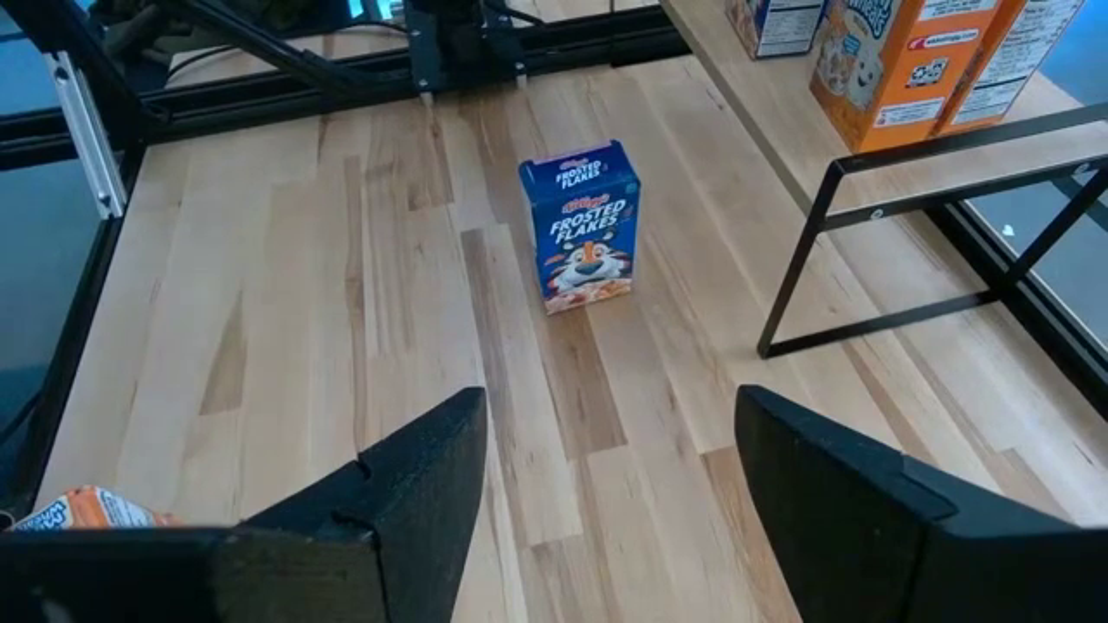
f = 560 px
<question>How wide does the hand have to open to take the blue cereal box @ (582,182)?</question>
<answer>about 7 cm</answer>
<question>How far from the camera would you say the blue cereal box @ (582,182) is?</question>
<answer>about 36 cm</answer>
